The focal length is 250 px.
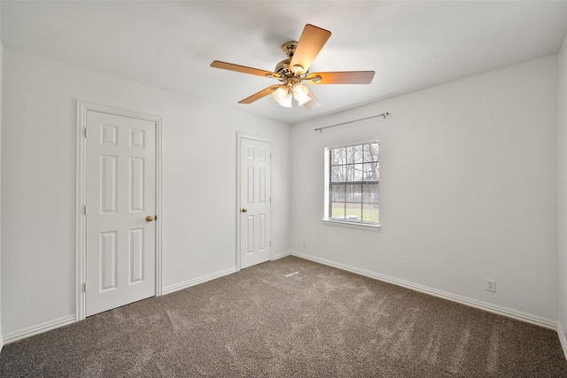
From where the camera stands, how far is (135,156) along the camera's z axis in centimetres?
275

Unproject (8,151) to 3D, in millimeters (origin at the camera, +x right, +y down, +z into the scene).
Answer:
(-2290, -310, 2057)

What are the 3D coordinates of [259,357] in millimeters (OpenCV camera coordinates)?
(-184, 1273, 1868)

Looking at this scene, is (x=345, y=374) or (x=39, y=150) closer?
(x=345, y=374)

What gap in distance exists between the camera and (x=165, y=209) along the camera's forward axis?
298cm

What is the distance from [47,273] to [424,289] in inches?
154

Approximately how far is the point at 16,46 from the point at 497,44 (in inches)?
158

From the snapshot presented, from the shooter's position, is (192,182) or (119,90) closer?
(119,90)

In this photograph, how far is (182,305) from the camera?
2.67m

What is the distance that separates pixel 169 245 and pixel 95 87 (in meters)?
1.87

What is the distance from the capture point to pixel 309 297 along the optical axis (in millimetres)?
2865

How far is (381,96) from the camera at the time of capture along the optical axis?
10.4 feet

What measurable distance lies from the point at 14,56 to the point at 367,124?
12.3ft

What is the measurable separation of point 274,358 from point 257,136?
302 centimetres

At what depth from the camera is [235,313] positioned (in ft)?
8.18

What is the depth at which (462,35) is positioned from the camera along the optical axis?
192cm

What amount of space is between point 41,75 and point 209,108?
165cm

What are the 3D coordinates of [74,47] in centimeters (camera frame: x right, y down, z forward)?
(-176, -119, 208)

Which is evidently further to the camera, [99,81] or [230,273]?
[230,273]

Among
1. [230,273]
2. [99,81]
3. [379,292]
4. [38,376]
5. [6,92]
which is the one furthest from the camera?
[230,273]

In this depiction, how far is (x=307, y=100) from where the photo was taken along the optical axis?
2.31 metres

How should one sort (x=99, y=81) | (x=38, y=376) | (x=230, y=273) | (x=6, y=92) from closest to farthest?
(x=38, y=376) → (x=6, y=92) → (x=99, y=81) → (x=230, y=273)

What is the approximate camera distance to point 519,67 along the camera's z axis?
2.35 meters
